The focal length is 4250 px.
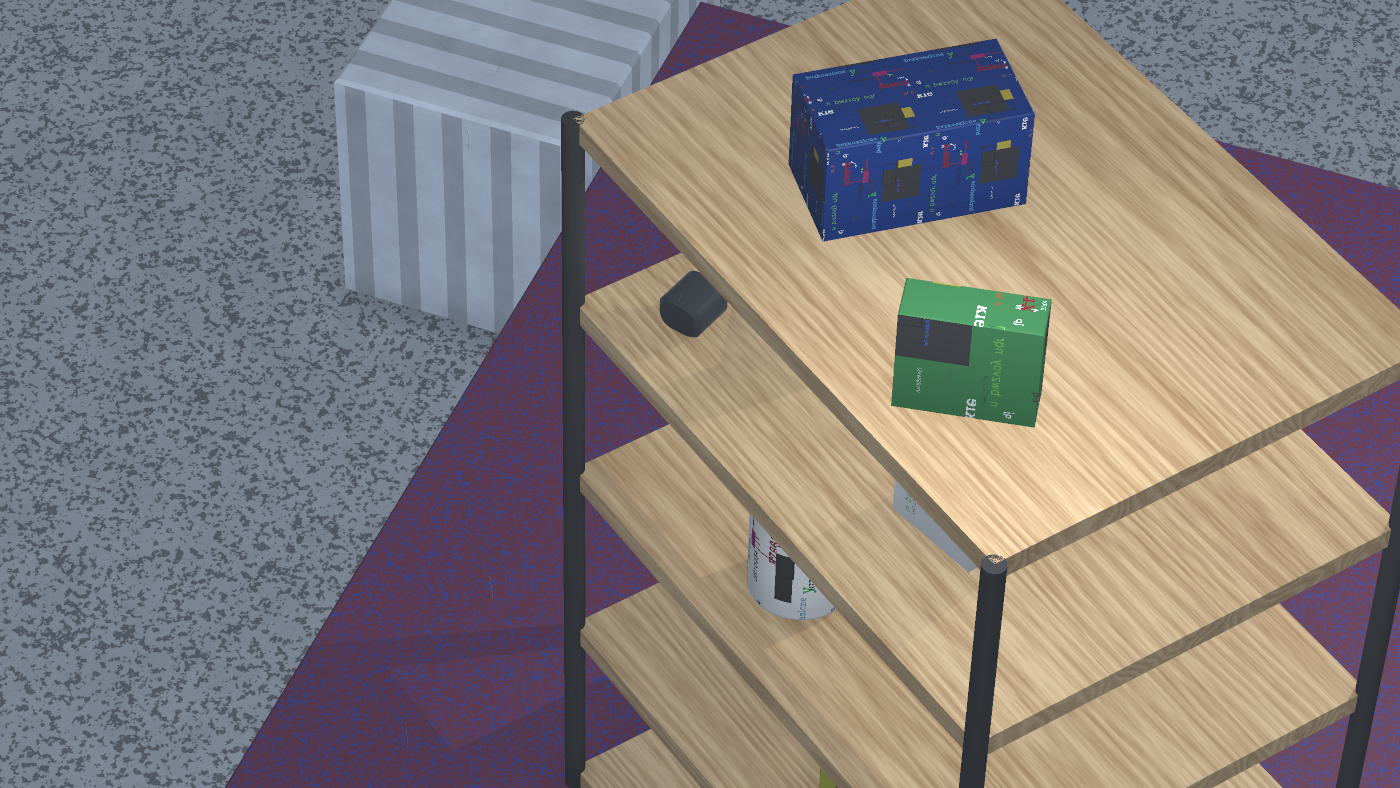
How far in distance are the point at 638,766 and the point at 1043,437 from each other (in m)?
0.694

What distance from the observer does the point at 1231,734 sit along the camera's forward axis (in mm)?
2595

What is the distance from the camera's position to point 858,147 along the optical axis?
7.897 ft

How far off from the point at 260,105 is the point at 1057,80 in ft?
6.780

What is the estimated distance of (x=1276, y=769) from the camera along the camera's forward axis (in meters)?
2.986

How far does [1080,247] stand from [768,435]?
0.761 feet

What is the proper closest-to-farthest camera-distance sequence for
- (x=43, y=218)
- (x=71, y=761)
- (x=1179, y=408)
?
(x=1179, y=408) → (x=71, y=761) → (x=43, y=218)

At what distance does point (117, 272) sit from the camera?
4323 mm

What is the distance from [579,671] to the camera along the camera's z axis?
2.874 metres

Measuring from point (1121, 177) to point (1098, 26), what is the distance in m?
2.147

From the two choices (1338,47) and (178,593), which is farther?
(1338,47)

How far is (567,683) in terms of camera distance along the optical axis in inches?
113.58

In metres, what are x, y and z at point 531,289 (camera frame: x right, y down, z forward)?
(-0.131, -0.081, 3.309)

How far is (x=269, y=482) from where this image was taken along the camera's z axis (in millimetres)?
4123

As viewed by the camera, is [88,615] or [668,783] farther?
[88,615]

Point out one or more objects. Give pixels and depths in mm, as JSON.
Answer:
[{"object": "plug", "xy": [691, 305], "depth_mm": 2593}]

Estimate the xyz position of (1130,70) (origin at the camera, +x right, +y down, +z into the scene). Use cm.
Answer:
(25.9, -19.5, 256.3)

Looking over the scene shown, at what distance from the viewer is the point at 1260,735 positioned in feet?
8.513
